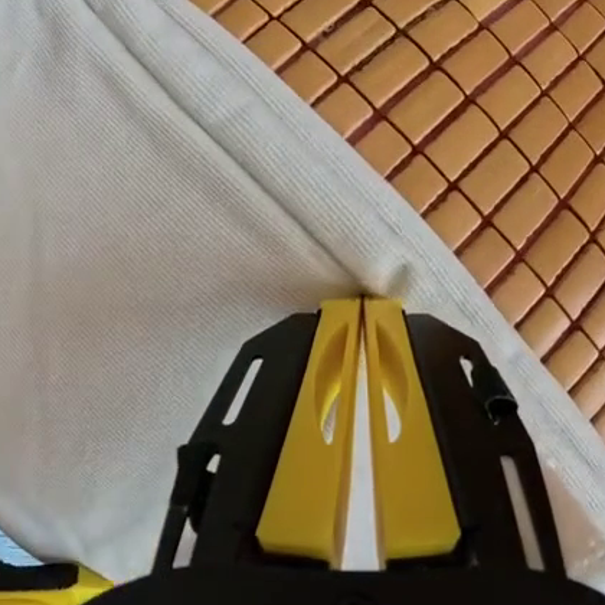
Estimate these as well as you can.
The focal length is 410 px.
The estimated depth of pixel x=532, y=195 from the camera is 0.179 m.
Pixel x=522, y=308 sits 0.182 m from the camera.
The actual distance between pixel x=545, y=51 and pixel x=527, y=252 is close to 0.119 m.
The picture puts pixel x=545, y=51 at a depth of 0.173 m.
